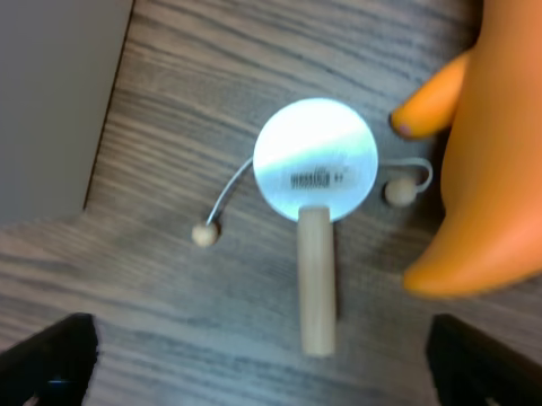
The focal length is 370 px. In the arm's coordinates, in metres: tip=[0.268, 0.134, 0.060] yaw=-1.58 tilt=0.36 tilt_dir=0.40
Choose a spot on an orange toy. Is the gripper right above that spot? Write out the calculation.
Orange toy: at (526, 91)
Where the gripper would land: (280, 263)
Offset right in the picture: about 0.070 m
Offset up in the picture: about 0.065 m
Picture right, in the arm's axes = (cos(yaw), sin(yaw)) = (cos(-1.58), sin(-1.58)) = (-0.009, -1.000)
Picture up, in the arm's axes = (-sin(yaw), cos(yaw)) = (1.000, -0.009)
Move = offset right * picture right + offset up * picture up = 0.070 * (-0.009, -1.000) + 0.065 * (1.000, -0.009) = (0.064, -0.071) m
Target = tip + move = (0.268, 0.134) + (0.064, -0.071) = (0.332, 0.063) m
Distance to move = sqrt(0.064^2 + (-0.071)^2) = 0.096 m
Lined up (within 0.02 m)? 0.096 >= 0.02, so no
